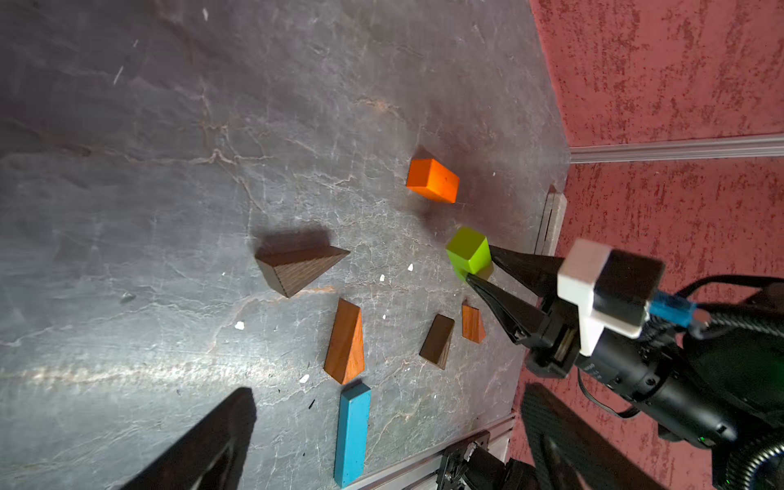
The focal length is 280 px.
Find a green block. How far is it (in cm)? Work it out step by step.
Location: (466, 247)
Endpoints: (450, 260), (487, 240)
Span in pixels = √((487 − 450)² + (260 − 240)²) = 42 px
Real span ≈ 3.9 cm
Depth = focal length × real span / span in pixels = 280 × 3.9 / 42 = 26.0 cm
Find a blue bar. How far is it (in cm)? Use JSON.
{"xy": [355, 399], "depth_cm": 27.3}
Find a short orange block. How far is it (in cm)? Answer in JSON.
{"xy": [434, 182], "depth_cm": 29.2}
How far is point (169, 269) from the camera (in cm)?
16.3
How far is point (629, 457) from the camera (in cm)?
61.6
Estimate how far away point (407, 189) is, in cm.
30.7
